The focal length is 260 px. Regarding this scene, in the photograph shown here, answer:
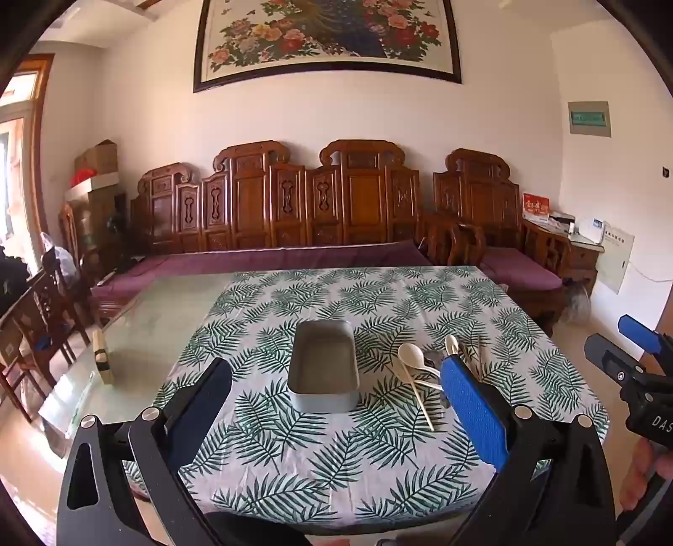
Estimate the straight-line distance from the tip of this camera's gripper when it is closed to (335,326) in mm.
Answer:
442

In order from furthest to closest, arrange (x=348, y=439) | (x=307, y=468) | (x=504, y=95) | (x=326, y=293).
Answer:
(x=504, y=95) → (x=326, y=293) → (x=348, y=439) → (x=307, y=468)

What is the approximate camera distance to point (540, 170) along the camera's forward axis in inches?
54.15

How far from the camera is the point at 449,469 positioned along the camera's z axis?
28.9 centimetres

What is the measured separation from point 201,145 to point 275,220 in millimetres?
775

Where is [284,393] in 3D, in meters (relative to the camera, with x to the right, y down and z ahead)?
(-0.097, 0.200, 0.447)

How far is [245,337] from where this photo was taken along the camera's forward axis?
1.959 feet

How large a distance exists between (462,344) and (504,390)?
166 mm

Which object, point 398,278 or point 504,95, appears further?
point 504,95

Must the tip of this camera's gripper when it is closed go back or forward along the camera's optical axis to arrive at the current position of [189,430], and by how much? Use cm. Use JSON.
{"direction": "back", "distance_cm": 5.8}

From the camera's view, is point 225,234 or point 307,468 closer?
point 307,468

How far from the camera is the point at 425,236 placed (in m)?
1.382

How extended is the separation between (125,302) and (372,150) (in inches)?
65.40

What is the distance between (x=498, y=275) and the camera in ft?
3.472

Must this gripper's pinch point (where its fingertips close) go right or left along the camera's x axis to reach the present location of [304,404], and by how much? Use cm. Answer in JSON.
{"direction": "left", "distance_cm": 5.2}

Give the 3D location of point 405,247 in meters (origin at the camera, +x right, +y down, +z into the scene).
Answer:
(0.403, -0.224, 1.456)

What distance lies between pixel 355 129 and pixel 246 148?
69.1 centimetres

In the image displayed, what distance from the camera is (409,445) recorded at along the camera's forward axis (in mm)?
340

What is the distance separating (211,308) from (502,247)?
1723 mm

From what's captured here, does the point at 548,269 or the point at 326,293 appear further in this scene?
the point at 548,269

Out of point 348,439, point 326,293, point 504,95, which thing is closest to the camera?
point 348,439

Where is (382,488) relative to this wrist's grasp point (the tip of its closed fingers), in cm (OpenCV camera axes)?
(6.6, 25.0, 14.6)

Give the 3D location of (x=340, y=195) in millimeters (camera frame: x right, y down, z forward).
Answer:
(23, -542, 1485)

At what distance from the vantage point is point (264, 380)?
0.476 meters

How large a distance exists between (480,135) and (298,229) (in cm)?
140.7

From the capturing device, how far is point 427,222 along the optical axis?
1324 millimetres

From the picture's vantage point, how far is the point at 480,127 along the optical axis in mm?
1317
